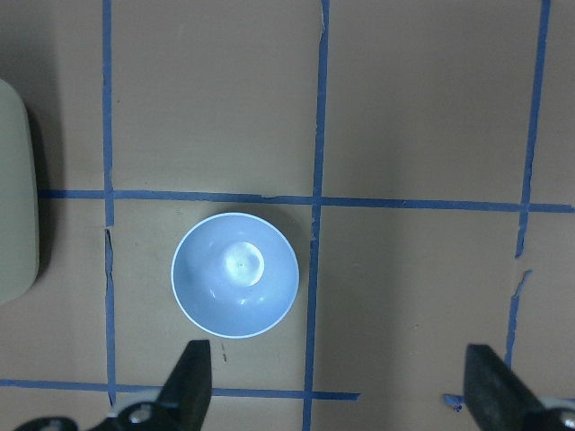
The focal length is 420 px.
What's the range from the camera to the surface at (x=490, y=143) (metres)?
About 0.476 m

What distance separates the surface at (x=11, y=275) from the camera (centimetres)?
About 44.8 cm

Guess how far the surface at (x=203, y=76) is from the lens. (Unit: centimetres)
About 47.4 cm

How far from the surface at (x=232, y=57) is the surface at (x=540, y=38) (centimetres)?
About 34.4 cm

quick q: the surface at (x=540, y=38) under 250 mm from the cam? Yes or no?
No

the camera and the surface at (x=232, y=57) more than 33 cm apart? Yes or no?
Yes

